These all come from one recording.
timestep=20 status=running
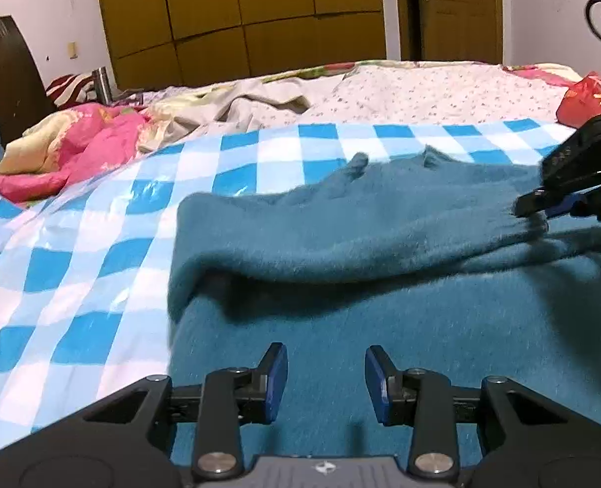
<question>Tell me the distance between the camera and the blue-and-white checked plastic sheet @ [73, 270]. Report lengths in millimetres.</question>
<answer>349 millimetres.</answer>
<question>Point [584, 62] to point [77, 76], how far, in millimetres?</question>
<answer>2809 millimetres.</answer>
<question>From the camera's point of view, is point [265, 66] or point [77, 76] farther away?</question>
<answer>Point [265, 66].</answer>
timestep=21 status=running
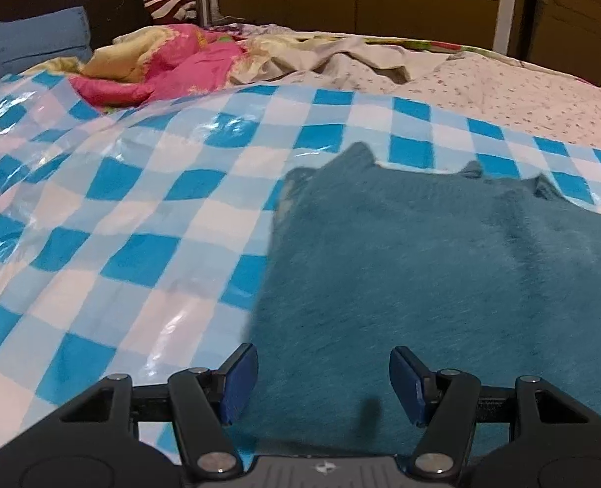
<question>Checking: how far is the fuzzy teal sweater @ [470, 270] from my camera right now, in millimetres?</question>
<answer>230 millimetres.</answer>
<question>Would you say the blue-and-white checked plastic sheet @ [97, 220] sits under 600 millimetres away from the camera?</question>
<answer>Yes.</answer>
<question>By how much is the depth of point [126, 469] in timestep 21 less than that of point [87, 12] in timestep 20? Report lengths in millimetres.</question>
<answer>1478 millimetres.</answer>
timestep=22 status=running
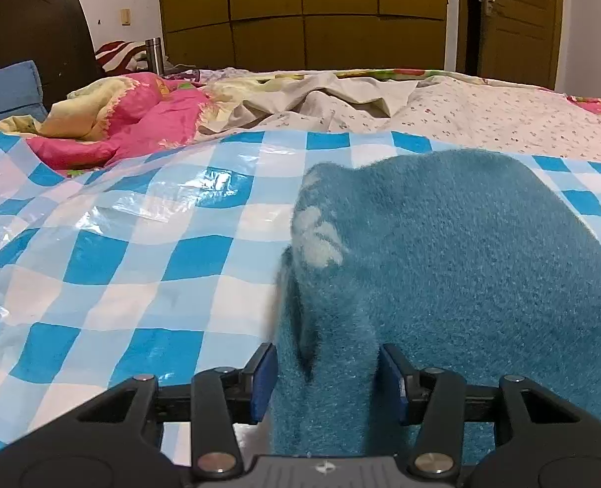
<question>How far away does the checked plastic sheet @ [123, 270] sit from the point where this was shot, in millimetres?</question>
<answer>308 millimetres.</answer>
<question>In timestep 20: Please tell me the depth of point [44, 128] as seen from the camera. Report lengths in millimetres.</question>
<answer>618 millimetres.</answer>
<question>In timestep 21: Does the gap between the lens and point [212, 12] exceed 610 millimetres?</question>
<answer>Yes.</answer>
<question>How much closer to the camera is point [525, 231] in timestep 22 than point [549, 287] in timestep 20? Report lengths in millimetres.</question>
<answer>51 millimetres.</answer>
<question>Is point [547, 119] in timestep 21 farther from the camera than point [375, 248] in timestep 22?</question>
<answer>Yes.</answer>
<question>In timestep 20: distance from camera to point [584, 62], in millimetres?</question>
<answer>1644 millimetres.</answer>
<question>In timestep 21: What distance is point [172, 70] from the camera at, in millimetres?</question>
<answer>660 millimetres.</answer>
